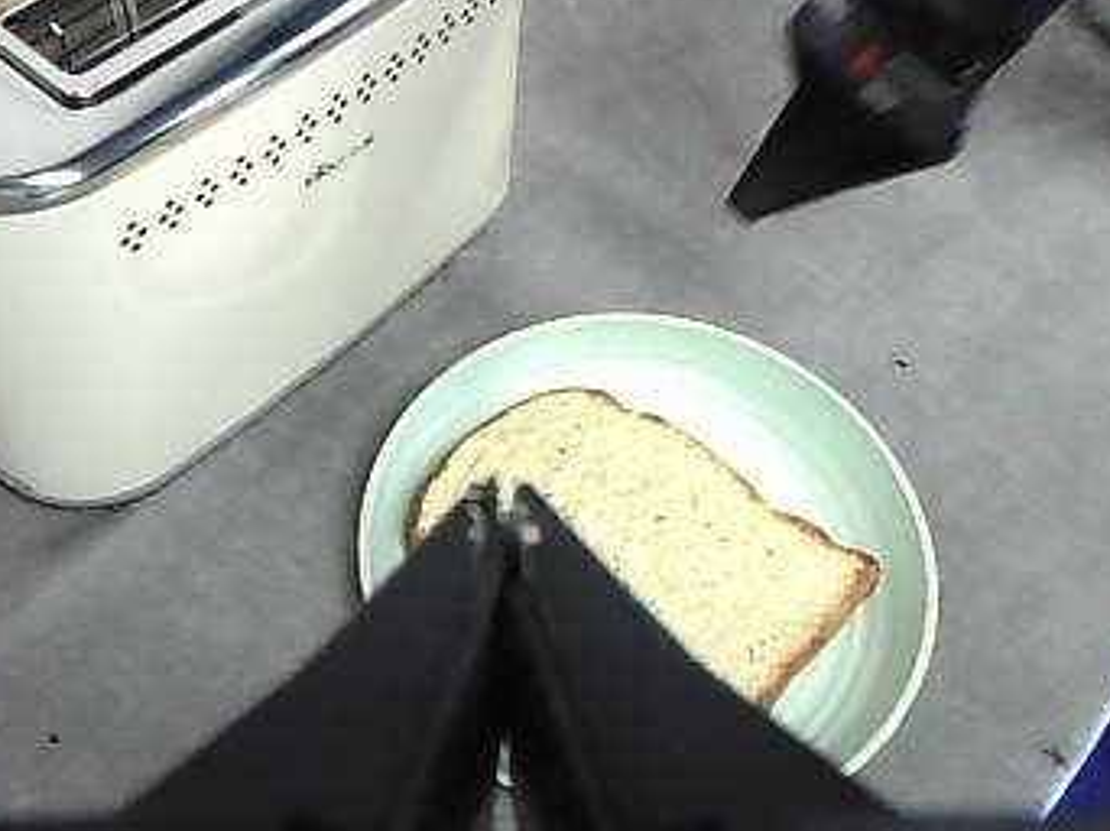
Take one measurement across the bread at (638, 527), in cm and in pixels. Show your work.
Actual size ≈ 14.9 cm
Edge pixels: (459, 442), (843, 624)
Size in pixels = √((843 - 459)² + (624 - 442)²) = 425 px
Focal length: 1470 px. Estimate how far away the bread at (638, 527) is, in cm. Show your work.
Distance from the camera = focal length × actual size / size in pixels = 1470 × 14.9 / 425 = 51.5 cm
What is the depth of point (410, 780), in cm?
8.2
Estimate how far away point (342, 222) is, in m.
0.516
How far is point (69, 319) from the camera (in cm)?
44.4
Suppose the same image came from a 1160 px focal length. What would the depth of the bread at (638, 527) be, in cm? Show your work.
Distance from the camera = focal length × actual size / size in pixels = 1160 × 14.9 / 425 = 40.7 cm
